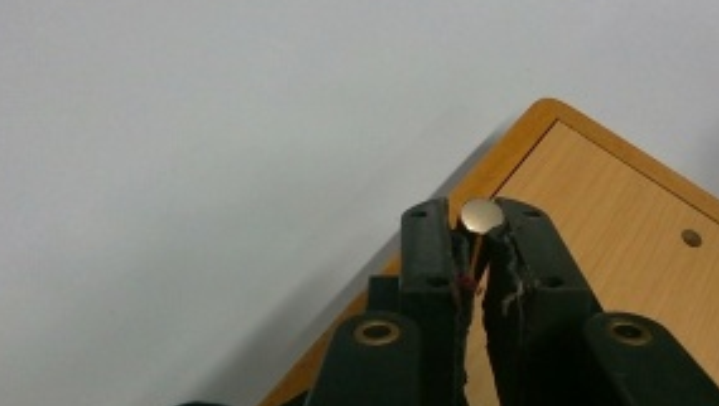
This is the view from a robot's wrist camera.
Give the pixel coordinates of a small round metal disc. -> 483,215
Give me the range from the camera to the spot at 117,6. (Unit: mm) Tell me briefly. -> Along the camera's viewing axis, the spot at 117,6 is 196 mm out.
